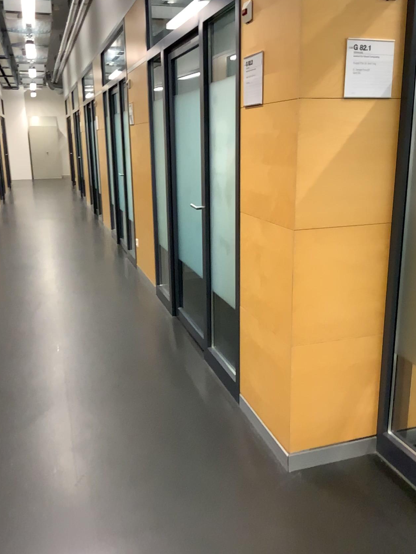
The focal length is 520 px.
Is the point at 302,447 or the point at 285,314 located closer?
the point at 285,314

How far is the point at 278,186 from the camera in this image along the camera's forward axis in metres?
2.10

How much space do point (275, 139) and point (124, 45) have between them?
3395 mm

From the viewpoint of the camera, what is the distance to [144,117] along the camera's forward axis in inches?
183

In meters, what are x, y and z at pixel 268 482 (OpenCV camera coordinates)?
(0.26, 0.88, 2.27)

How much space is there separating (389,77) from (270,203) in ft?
2.18

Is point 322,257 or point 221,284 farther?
point 221,284

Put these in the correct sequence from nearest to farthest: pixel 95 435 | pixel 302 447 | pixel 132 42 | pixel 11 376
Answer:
pixel 302 447
pixel 95 435
pixel 11 376
pixel 132 42

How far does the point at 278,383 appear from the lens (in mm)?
2262

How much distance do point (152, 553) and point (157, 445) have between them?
2.24 ft

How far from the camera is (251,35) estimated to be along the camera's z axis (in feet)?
7.42

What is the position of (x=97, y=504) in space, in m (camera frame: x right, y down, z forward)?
(-0.44, 0.92, 2.13)

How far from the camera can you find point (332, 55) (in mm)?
1940

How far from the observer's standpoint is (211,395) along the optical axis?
3015 millimetres

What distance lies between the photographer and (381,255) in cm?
222

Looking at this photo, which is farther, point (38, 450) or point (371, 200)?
point (38, 450)

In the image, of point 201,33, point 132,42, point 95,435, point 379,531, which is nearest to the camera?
point 379,531

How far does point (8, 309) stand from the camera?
453 cm

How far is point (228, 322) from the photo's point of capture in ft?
10.1

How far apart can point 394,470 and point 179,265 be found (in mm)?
2310

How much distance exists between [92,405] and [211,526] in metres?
1.13

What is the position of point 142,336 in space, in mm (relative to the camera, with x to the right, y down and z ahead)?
(-488, 443, 3900)

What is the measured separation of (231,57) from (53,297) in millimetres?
2900
